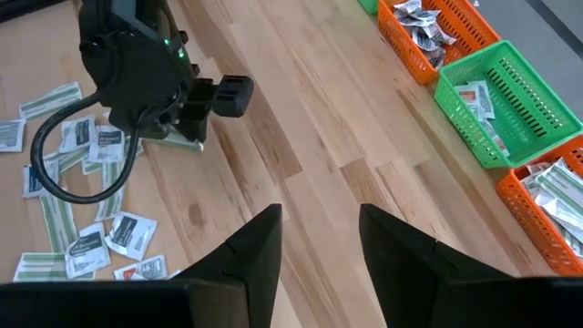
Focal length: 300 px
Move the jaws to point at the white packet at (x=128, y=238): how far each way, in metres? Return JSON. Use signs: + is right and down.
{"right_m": -0.224, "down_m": 0.163}
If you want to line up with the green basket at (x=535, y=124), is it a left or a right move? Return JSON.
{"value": "right"}
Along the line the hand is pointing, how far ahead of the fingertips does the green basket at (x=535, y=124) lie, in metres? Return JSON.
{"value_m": 0.297}
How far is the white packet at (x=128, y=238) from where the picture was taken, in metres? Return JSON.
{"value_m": 0.370}
